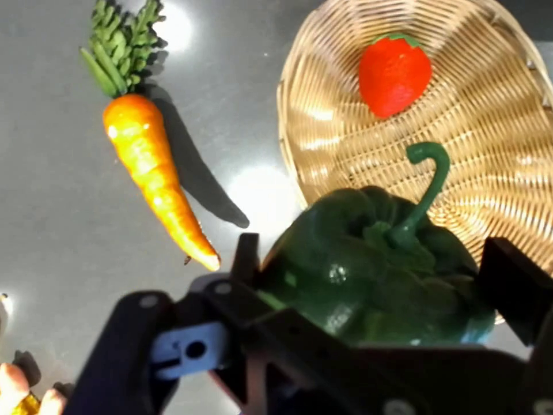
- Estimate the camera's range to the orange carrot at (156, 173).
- about 0.295m
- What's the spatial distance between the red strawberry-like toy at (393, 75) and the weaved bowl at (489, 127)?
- about 0.080m
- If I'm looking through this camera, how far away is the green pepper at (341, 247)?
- about 0.139m
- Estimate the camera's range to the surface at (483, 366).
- about 0.089m
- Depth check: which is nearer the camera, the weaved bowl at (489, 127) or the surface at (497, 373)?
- the surface at (497, 373)
